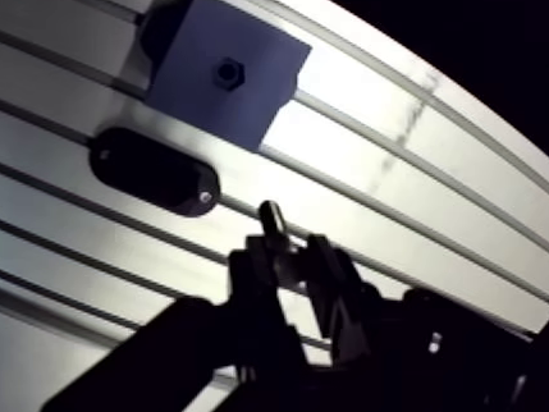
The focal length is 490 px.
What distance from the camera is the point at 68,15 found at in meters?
0.304

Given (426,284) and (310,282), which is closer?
(310,282)

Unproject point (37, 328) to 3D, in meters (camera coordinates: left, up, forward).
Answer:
(0.211, -0.112, 0.398)

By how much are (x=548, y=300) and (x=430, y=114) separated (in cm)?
30.9

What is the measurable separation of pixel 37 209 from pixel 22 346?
0.476 ft

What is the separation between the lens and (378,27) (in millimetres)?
349

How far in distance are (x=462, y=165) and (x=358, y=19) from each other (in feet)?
0.521

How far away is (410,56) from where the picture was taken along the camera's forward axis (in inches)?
14.18

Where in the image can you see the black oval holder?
(155, 170)

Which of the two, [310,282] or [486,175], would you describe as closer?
[310,282]

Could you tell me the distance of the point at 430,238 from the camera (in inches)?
17.56

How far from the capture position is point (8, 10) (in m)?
0.292

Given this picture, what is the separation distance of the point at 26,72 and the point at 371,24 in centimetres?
25.8

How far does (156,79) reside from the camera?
0.882 ft

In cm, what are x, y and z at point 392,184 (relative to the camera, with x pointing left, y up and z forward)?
(-10.0, 1.8, 40.7)

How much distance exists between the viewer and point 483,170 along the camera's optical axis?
0.416m

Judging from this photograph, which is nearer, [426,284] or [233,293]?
[233,293]

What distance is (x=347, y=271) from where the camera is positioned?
0.510 ft
